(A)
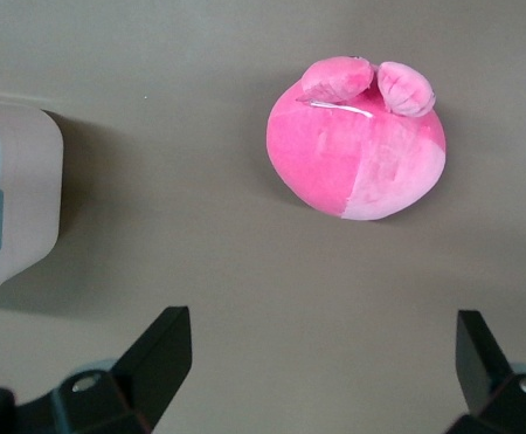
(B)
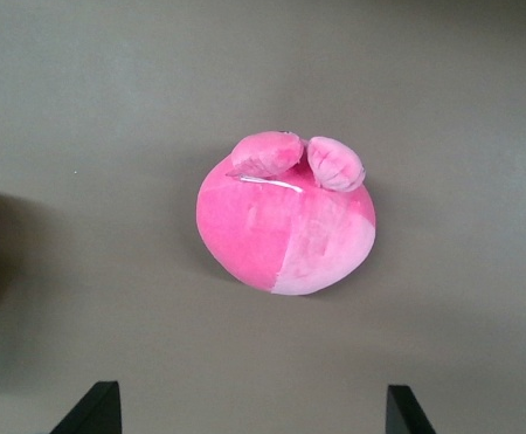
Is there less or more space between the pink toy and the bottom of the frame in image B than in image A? Less.
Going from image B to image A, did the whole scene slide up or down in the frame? Up.
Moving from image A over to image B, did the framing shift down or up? Up.
